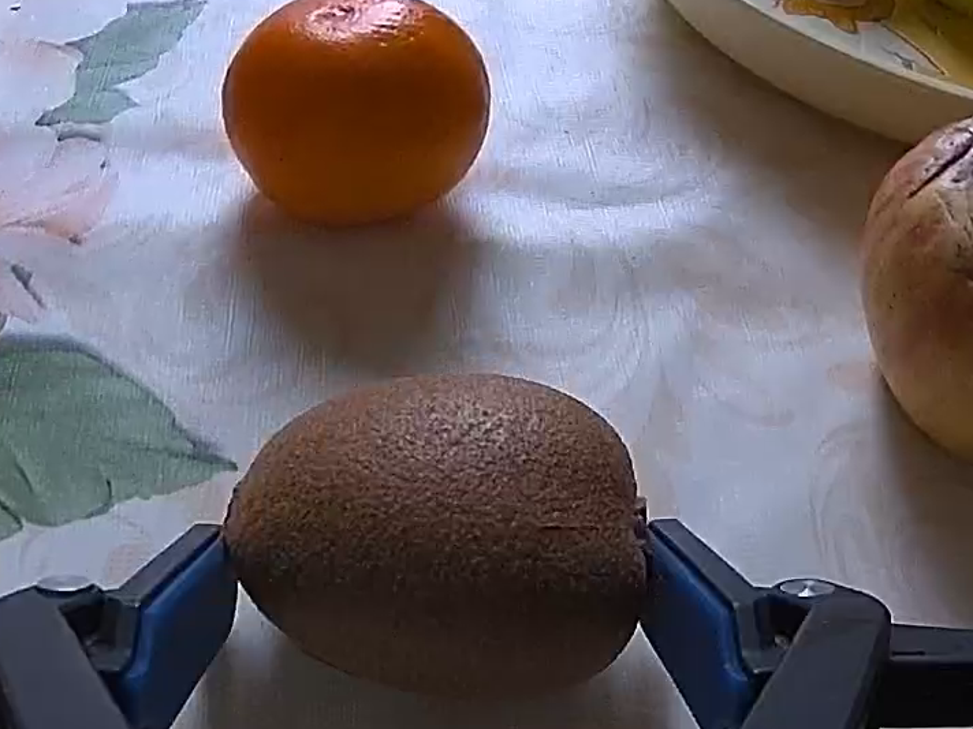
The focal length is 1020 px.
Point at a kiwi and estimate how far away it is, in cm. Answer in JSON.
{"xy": [439, 533], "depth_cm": 12.3}
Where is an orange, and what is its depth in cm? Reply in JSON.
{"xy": [355, 96], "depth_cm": 20.1}
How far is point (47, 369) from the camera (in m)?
0.192
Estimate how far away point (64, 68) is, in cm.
26.4
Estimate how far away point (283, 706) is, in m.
0.150
